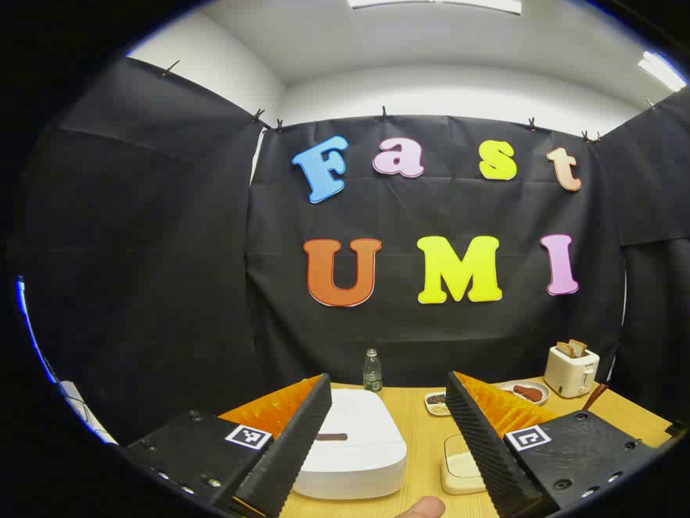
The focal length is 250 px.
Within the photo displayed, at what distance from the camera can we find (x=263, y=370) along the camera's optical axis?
1.019 meters

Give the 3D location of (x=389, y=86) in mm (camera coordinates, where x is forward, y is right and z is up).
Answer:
(1450, 235, 1495)

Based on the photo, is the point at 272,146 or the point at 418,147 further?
the point at 272,146

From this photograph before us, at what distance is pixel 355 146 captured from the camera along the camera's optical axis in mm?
1084

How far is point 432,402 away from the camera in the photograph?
654 millimetres

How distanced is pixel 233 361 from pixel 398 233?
939 millimetres

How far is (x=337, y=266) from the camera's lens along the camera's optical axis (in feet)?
3.425

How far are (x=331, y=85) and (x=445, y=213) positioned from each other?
1.688m

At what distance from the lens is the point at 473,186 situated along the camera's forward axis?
3.117ft

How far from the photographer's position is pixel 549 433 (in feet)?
0.132

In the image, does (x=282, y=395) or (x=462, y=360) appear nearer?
(x=282, y=395)

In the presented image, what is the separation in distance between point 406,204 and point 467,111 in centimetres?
77.3

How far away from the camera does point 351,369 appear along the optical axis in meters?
0.953

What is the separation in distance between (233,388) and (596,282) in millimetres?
1741

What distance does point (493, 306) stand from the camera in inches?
33.90

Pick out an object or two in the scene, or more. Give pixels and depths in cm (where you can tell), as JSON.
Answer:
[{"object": "rice cooker", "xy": [352, 443]}, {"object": "wooden table", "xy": [431, 451], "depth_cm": 40.3}]

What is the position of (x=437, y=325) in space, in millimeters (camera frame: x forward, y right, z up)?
(910, 363, -305)

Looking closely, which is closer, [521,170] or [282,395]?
[282,395]
